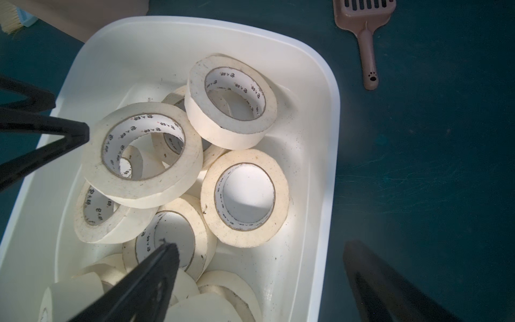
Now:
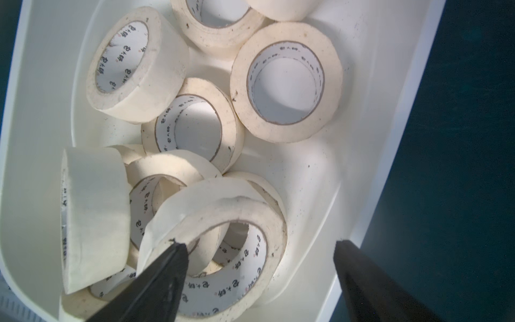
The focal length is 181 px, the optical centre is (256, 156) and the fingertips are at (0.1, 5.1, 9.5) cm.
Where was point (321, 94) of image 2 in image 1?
[274, 202]
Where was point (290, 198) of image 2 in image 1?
[262, 292]
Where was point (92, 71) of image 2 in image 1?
[81, 204]
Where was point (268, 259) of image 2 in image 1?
out of view
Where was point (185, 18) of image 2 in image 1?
[163, 149]
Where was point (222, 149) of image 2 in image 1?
[195, 257]
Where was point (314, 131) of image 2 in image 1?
[272, 234]
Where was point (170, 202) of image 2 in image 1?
out of view
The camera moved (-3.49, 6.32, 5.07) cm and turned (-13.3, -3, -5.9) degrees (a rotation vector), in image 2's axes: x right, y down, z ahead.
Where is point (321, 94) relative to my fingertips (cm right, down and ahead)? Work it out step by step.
Same point in image 1: (274, 202)
Lens distortion: small, but non-square pixels can throw off triangulation
Depth by eye ≈ 18.8 cm
Right of the camera ≈ 6.8 cm
Down from the camera ≈ -6.0 cm
Offset = (right, down, depth) - fingertips = (6.8, -6.0, 18.8) - (0.1, 5.1, 9.5) = (6.7, -11.1, 9.3) cm
Is that point where the fingertips would close? no
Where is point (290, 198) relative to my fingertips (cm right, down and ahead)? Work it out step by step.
Same point in image 1: (262, 292)
Lens distortion: small, but non-square pixels can throw off triangulation
Depth by eye ≈ 22.7 cm
Right of the camera ≈ 4.3 cm
Down from the camera ≈ 5.0 cm
Offset = (right, down, depth) - fingertips = (4.3, 5.0, 22.7) - (0.1, 5.1, 9.5) = (4.2, -0.1, 13.2) cm
Is that point where the fingertips would close? no
